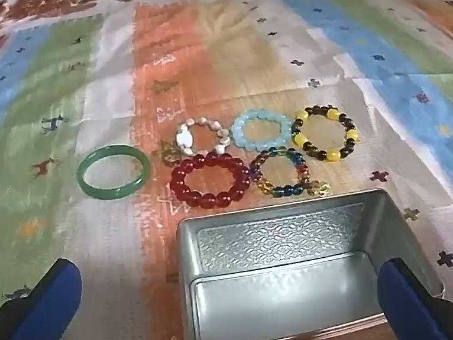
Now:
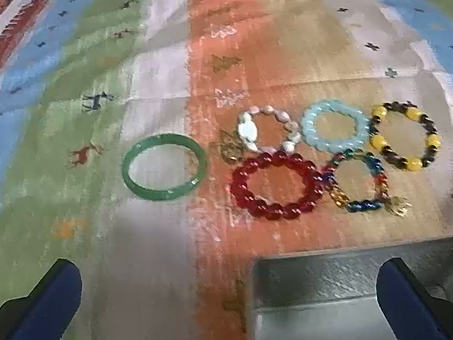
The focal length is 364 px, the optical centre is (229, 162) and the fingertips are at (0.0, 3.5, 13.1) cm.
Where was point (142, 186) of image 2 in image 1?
[95, 187]
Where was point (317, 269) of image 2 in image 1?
[243, 236]
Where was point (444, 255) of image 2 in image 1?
[356, 217]
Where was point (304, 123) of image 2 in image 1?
[233, 130]
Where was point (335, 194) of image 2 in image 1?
[261, 184]
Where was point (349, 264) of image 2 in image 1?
[270, 229]
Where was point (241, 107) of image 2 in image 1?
[179, 120]
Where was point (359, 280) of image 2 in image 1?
[283, 245]
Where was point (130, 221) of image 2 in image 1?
[85, 217]
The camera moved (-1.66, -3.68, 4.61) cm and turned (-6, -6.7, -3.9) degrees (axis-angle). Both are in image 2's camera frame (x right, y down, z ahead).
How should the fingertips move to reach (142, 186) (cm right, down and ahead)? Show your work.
Match in image 1: (95, 187)
Lens distortion: small
Without the rotation = (95, 187) rotated by (6, 6.7, 3.9) degrees = (142, 141)
Shift in y = 141 − 186 = -45 px
Pixels from centre = 141 − 162 = -21 px
Depth = (focal length × move down − pixels from centre × move ahead) ÷ shift = (364 × (-3.68) − (-21) × 4.61) ÷ (-45) = (-1339.52 − (-96.81)) ÷ (-45) = -1242.71 ÷ (-45) = 27.6 cm
Right of the camera = (x − centre x) × depth ÷ focal length = (142 − 229) × 27.6 ÷ 364 = -6.6 cm
Down from the camera = (y − centre y) × depth ÷ focal length = (186 − 162) × 27.6 ÷ 364 = 1.8 cm
From the fingertips = (right, down, depth) − fingertips = (-6.6, 1.8, 27.6) − (0.0, 3.5, 13.1) = (-6.6, -1.7, 14.5) cm
If I closed now, would that point be between the fingertips? no
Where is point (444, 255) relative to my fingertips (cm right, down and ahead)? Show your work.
Match in image 1: (356, 217)
Lens distortion: too large to triangulate
Depth ≈ 18.2 cm
Right of the camera ≈ 12.6 cm
Down from the camera ≈ 5.5 cm
From the fingertips = (right, down, depth) − fingertips = (12.6, 5.5, 18.2) − (0.0, 3.5, 13.1) = (12.6, 2.0, 5.1) cm
If I closed now, would that point be between the fingertips? no
